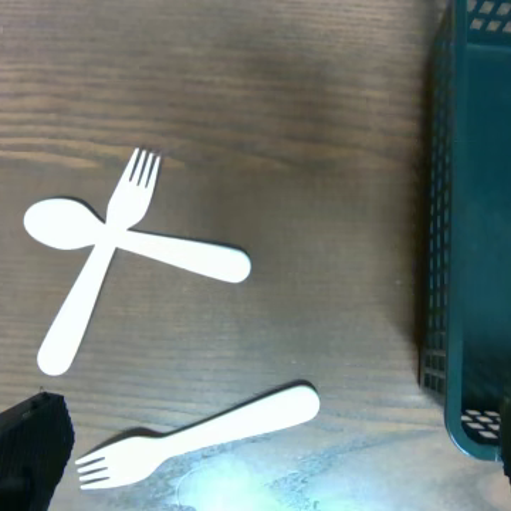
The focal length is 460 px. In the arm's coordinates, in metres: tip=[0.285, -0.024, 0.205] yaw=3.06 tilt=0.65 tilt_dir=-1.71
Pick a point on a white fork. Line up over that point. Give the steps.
White fork: pixel (202, 432)
Spot straight below the gripper: (263, 368)
Offset right in the image ≈ -0.040 m
Offset up in the image ≈ -0.040 m
Image right, in the arm's axes = (cos(yaw), sin(yaw)) = (cos(3.06), sin(3.06)) = (-0.997, 0.082)
Image up, in the arm's axes = (-sin(yaw), cos(yaw)) = (-0.082, -0.997)
Move = offset right · image right + offset up · image up = -0.040 · (-0.997, 0.082) + (-0.040) · (-0.082, -0.997) = (0.043, 0.037) m
Goal = tip + move = (0.285, -0.024) + (0.043, 0.037) = (0.328, 0.013) m
Distance to move = √(0.043² + 0.037²) = 0.057 m
Lined up before moving (within 0.02 m)? 0.057 ≥ 0.02, so no
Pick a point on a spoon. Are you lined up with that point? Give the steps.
Spoon: pixel (183, 256)
Spot straight below the gripper: (263, 368)
Offset right in the image ≈ -0.056 m
Offset up in the image ≈ 0.075 m
Image right, in the arm's axes = (cos(yaw), sin(yaw)) = (cos(3.06), sin(3.06)) = (-0.997, 0.082)
Image up, in the arm's axes = (-sin(yaw), cos(yaw)) = (-0.082, -0.997)
Move = offset right · image right + offset up · image up = -0.056 · (-0.997, 0.082) + 0.075 · (-0.082, -0.997) = (0.050, -0.079) m
Goal = tip + move = (0.285, -0.024) + (0.050, -0.079) = (0.335, -0.103) m
Distance to move = √(0.050² + (-0.079)²) = 0.093 m
Lined up (within 0.02 m)? 0.093 ≥ 0.02, so no
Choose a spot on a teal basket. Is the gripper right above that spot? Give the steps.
Teal basket: pixel (503, 213)
Spot straight below the gripper: (263, 368)
Offset right in the image ≈ 0.169 m
Offset up in the image ≈ 0.109 m
Image right, in the arm's axes = (cos(yaw), sin(yaw)) = (cos(3.06), sin(3.06)) = (-0.997, 0.082)
Image up, in the arm's axes = (-sin(yaw), cos(yaw)) = (-0.082, -0.997)
Move = offset right · image right + offset up · image up = 0.169 · (-0.997, 0.082) + 0.109 · (-0.082, -0.997) = (-0.177, -0.095) m
Goal = tip + move = (0.285, -0.024) + (-0.177, -0.095) = (0.108, -0.119) m
Distance to move = √((-0.177)² + (-0.095)²) = 0.201 m
Lined up (within 0.02 m)? 0.201 ≥ 0.02, so no
